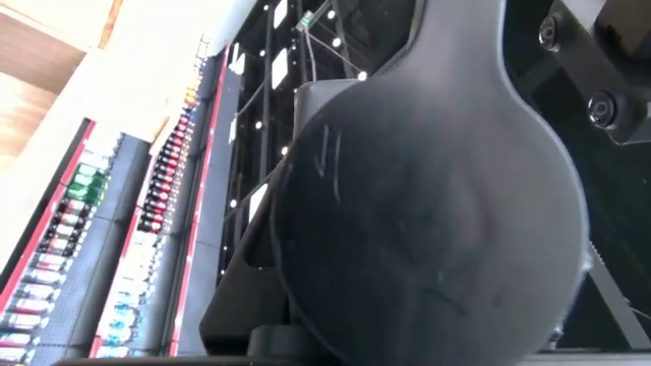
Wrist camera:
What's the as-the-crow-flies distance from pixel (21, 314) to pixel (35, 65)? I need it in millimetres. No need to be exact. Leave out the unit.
1778

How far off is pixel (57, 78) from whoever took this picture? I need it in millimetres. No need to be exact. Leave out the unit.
696

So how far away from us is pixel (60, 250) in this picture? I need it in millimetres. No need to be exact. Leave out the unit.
1979

